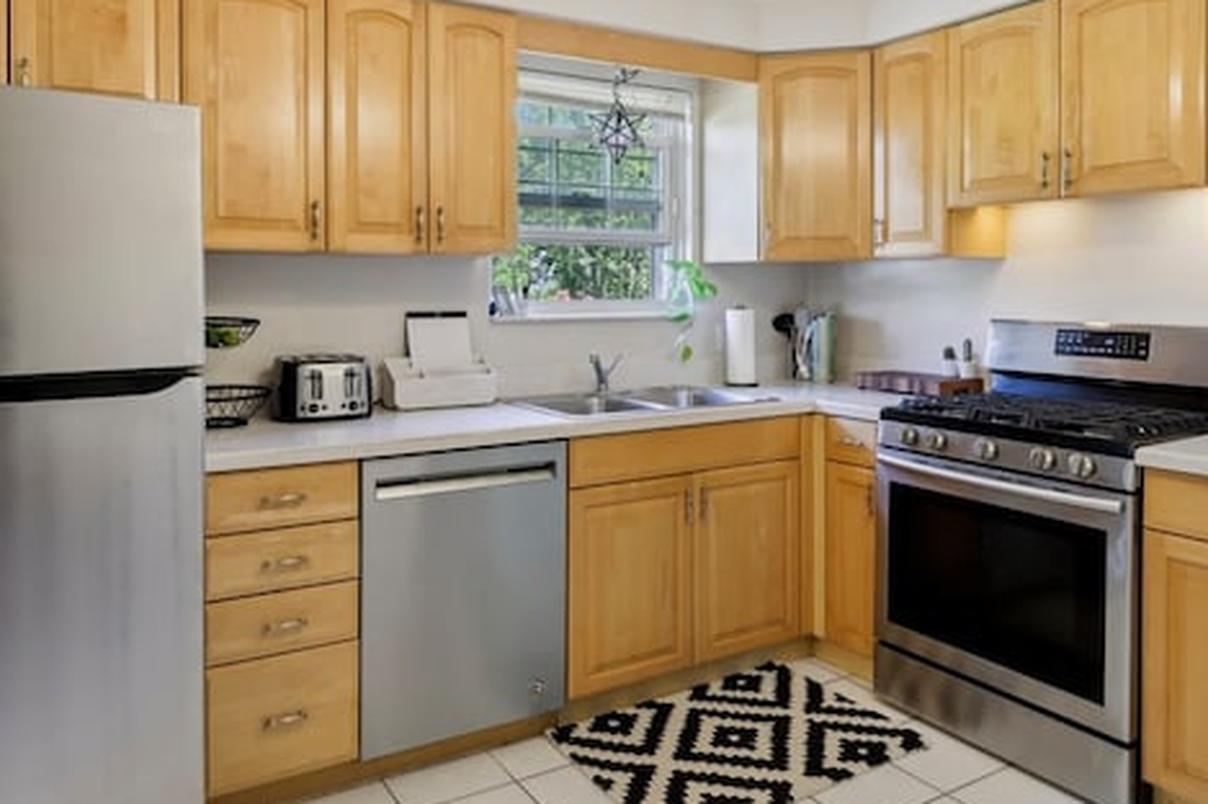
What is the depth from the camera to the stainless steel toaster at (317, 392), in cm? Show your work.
Opposite edges: (273, 391), (373, 390)
Actual size parallel to the image plane ≈ 29.4 cm
Size in the image = √((373 - 273)² + (391 - 390)²) = 100 px
Focal length ≈ 920 px
Distance from the camera = focal length · actual size / size in the image = 920 · 29.4 / 100 = 270.5 cm
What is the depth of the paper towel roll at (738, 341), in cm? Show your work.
Opposite edges: (739, 306), (741, 386)
Actual size parallel to the image plane ≈ 31.7 cm
Size in the image = √((741 - 739)² + (386 - 306)²) = 80 px
Distance from the camera = focal length · actual size / size in the image = 920 · 31.7 / 80 = 364.6 cm
